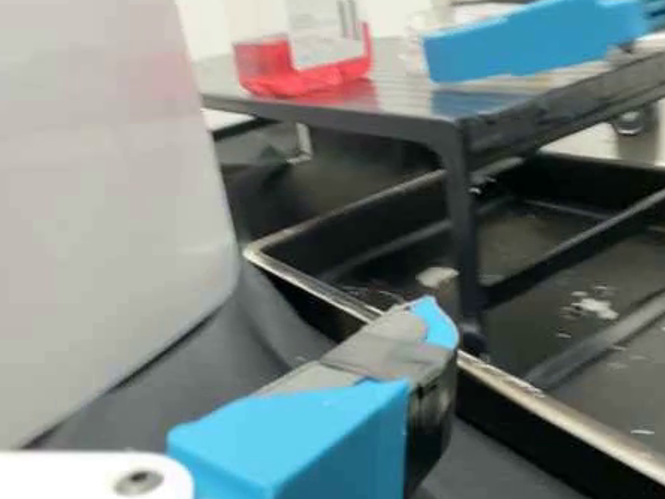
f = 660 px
Depth-wise, which is further back, the spot at pixel [17, 118] or the spot at pixel [165, 72]?
the spot at pixel [165, 72]
Find the depth of the spot at pixel [172, 70]. [centimeters]
around 44.6 cm
In this photo, does the spot at pixel [24, 199] lie less than 75 cm from the point the shot was taken from?
yes
So how far away from us is the spot at pixel [36, 332] in this picture? [centimeters]
around 38.5 cm
Q: distance between the spot at pixel [36, 332] and the spot at pixel [574, 81]? [centimeters]
around 31.6 cm
Let me check the distance from the spot at pixel [172, 70] to the spot at pixel [24, 199]. [centimeters]
around 13.3 cm
